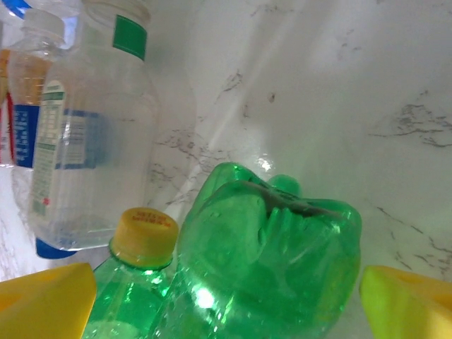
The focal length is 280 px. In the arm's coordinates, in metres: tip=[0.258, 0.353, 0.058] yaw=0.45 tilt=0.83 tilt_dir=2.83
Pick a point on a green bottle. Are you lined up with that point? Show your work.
Green bottle: pixel (132, 279)
Going straight down, the gripper lands at: (227, 279)
Error right in the picture ≈ -0.056 m
Error up in the picture ≈ -0.011 m
Picture right, in the arm's axes = (cos(yaw), sin(yaw)) = (cos(0.45), sin(0.45)) = (0.900, 0.435)
Picture up, in the arm's axes = (-sin(yaw), cos(yaw)) = (-0.435, 0.900)
Move = error right × picture right + error up × picture up = -0.056 × (0.900, 0.435) + (-0.011) × (-0.435, 0.900) = (-0.046, -0.034) m
Goal = tip + move = (0.258, 0.353) + (-0.046, -0.034) = (0.212, 0.319) m
Distance to move = √((-0.046)² + (-0.034)²) = 0.057 m
Lined up (within 0.02 m)? 0.057 ≥ 0.02, so no
